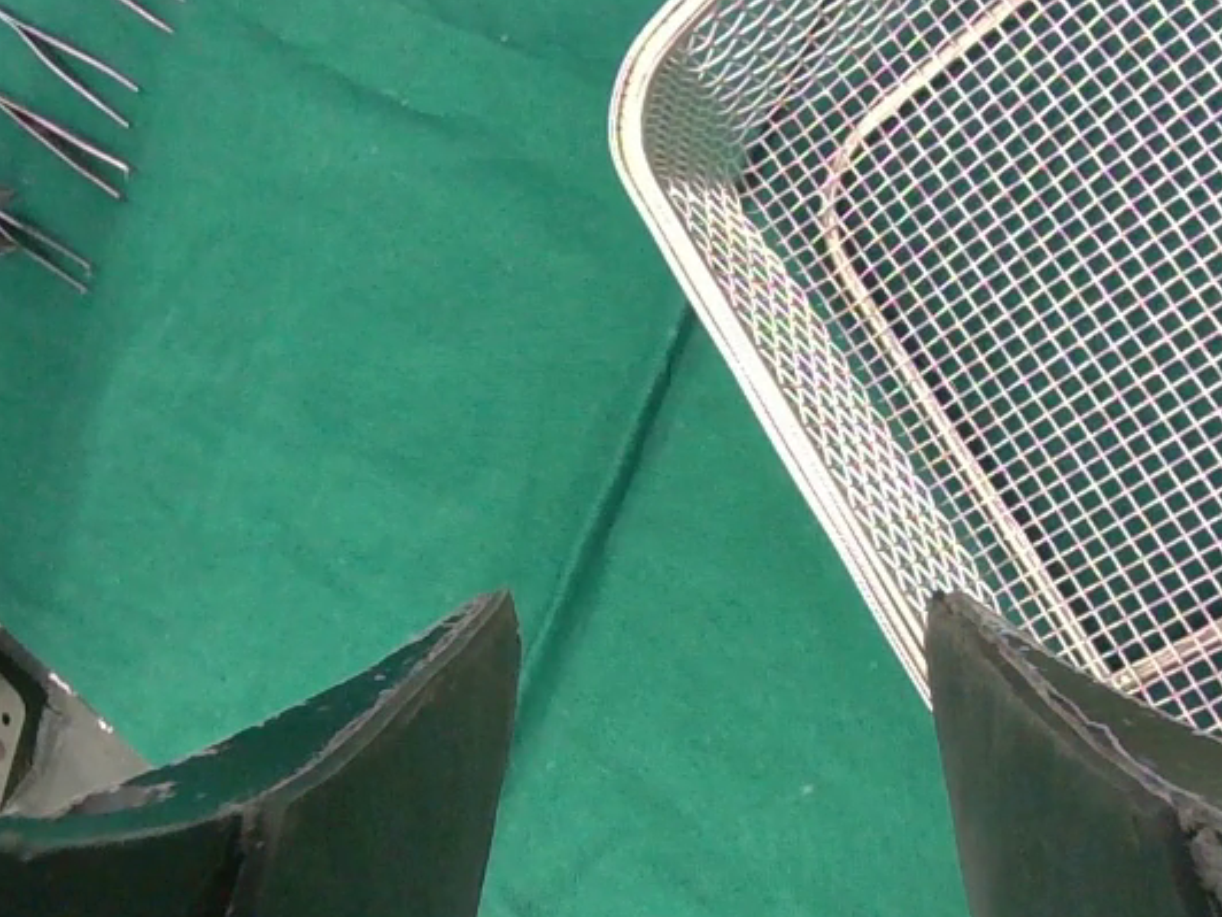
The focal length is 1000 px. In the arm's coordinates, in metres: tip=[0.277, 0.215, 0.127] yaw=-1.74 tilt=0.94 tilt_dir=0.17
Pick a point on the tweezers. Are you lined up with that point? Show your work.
Tweezers: at (42, 42)
Going straight down, the gripper lands at: (847, 574)
Offset right in the image ≈ -0.350 m
Offset up in the image ≈ 0.194 m
Image right, in the arm's axes = (cos(yaw), sin(yaw)) = (cos(-1.74), sin(-1.74)) = (-0.168, -0.986)
Image up, in the arm's axes = (-sin(yaw), cos(yaw)) = (0.986, -0.168)
Move = offset right × image right + offset up × image up = -0.350 × (-0.168, -0.986) + 0.194 × (0.986, -0.168) = (0.250, 0.313) m
Goal = tip + move = (0.277, 0.215) + (0.250, 0.313) = (0.527, 0.528) m
Length of the move = √(0.250² + 0.313²) = 0.401 m
Lined up (within 0.02 m)? 0.401 ≥ 0.02, so no
